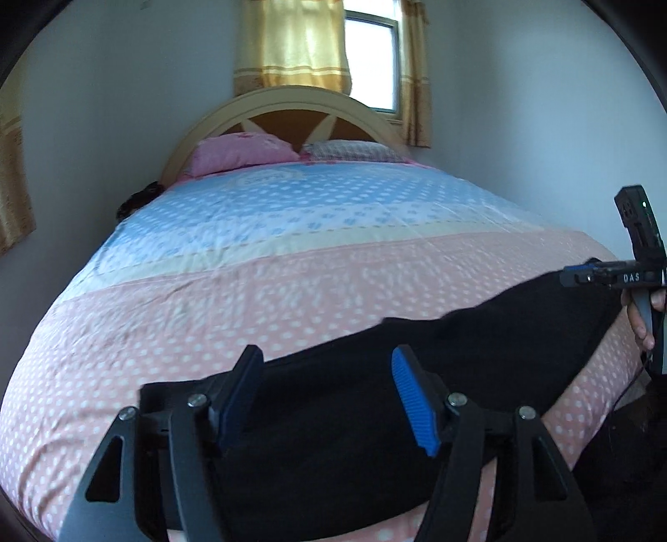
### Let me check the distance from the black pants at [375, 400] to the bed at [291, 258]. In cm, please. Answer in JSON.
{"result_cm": 26.5}

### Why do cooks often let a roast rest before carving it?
Resting helps the meat keep more of its juices when it is cut.

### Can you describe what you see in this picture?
A bedroom with a large bed is in view, with dark clothing laid across its near end, my gripper's fingers in front, and a hand holding another black device on the right.

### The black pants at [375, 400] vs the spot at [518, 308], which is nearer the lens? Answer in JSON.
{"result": "black pants at [375, 400]"}

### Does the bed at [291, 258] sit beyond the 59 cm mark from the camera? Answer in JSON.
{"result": false}

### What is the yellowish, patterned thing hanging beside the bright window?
It is a curtain.

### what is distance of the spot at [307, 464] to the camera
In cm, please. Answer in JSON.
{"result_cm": 14.3}

